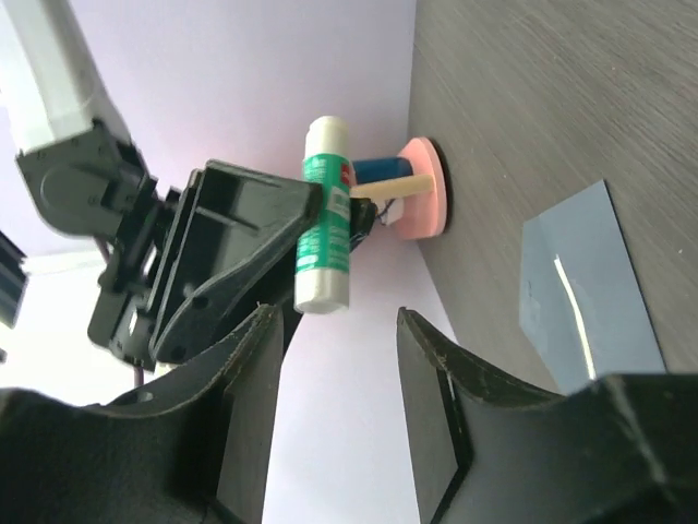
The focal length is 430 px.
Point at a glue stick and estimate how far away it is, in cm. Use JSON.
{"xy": [323, 245], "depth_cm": 14.8}
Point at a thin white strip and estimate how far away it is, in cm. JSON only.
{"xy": [558, 264], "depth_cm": 41.9}
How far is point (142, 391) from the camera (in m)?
0.077
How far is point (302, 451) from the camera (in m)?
0.768
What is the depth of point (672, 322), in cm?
30.0
